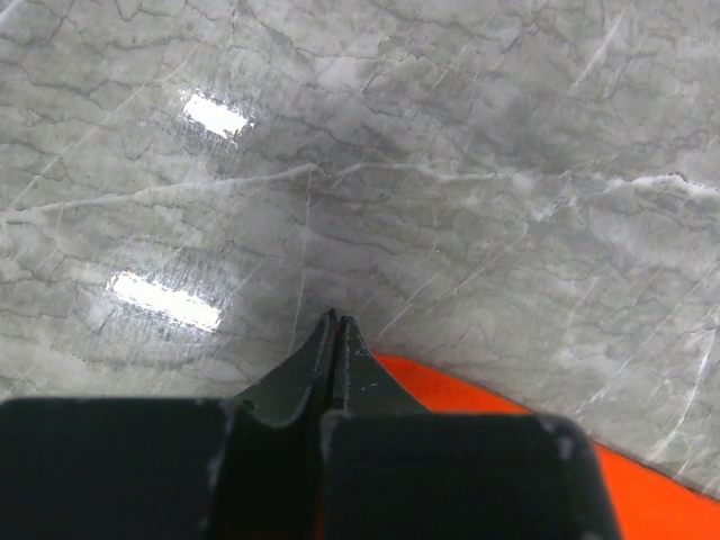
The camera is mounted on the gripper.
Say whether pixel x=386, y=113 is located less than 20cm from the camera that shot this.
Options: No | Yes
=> Yes
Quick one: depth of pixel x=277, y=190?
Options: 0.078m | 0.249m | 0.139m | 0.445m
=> 0.139m
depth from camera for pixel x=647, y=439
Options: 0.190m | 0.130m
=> 0.190m
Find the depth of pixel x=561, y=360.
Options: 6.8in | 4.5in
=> 6.8in
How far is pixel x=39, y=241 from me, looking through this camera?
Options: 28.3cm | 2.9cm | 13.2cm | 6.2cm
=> 13.2cm
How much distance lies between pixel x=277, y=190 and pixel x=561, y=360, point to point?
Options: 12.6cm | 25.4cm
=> 12.6cm
